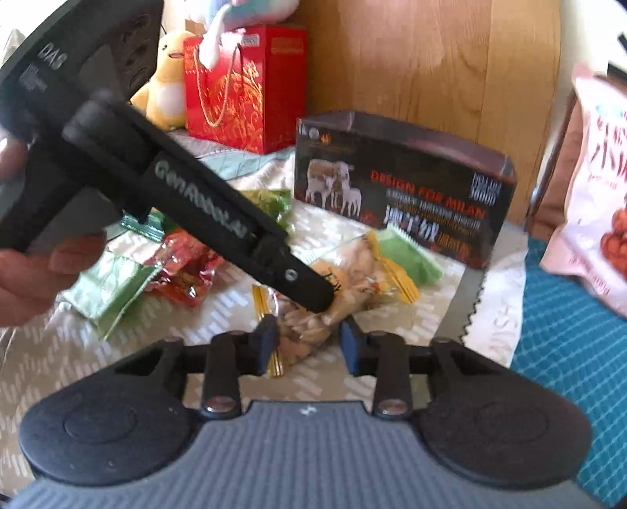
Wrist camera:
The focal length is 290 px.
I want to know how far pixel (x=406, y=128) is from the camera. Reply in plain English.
I'd estimate 11.5 in.
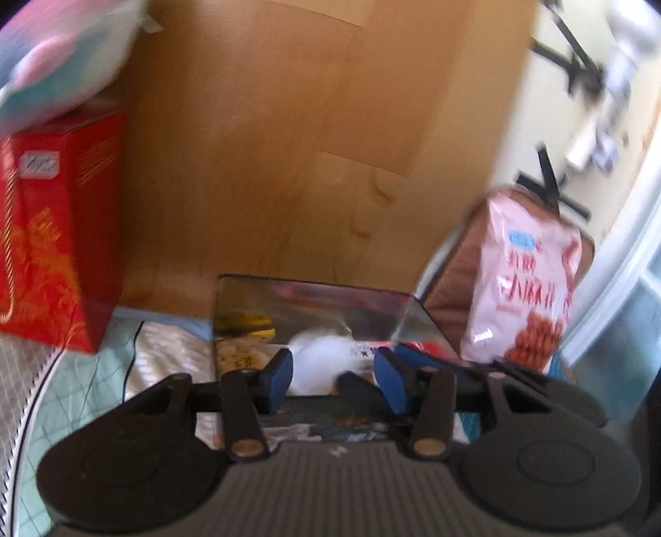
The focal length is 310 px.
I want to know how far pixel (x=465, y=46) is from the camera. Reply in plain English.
I'd estimate 7.7 in.
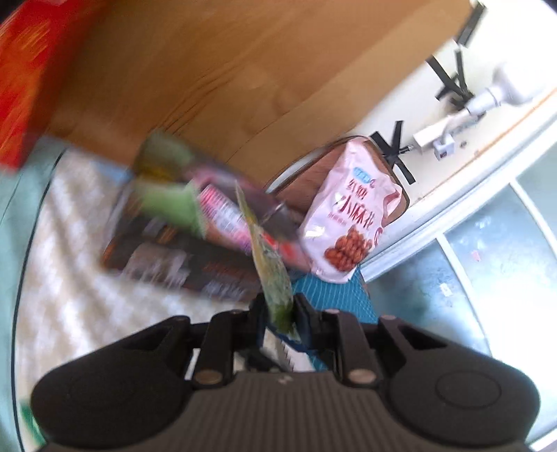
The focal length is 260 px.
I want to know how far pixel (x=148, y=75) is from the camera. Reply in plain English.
I'd estimate 8.0 in.
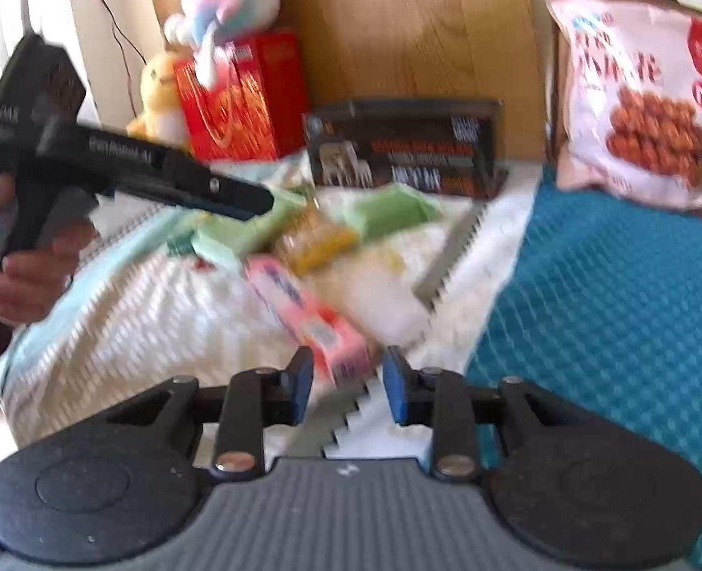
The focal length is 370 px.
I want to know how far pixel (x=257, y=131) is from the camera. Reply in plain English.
I'd estimate 19.5 in.
